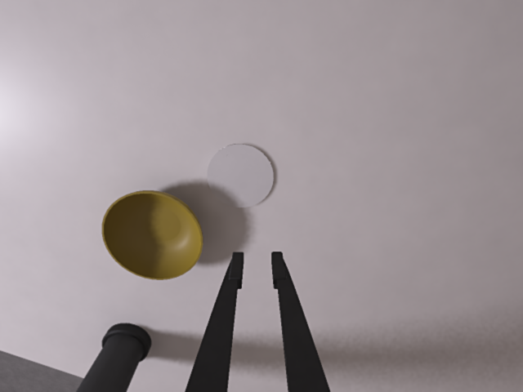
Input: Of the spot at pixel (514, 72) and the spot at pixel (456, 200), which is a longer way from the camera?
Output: The spot at pixel (456, 200).
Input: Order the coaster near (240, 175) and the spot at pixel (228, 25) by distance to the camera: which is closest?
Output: The spot at pixel (228, 25).
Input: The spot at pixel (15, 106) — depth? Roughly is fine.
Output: 41 centimetres.
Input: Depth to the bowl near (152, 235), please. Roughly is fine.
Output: 48 centimetres.
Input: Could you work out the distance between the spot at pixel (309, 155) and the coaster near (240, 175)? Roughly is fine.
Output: 11 centimetres.
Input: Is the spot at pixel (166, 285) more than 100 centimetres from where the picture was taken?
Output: No.
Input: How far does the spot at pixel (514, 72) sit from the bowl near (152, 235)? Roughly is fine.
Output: 57 centimetres.
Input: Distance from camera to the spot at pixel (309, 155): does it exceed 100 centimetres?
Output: No.
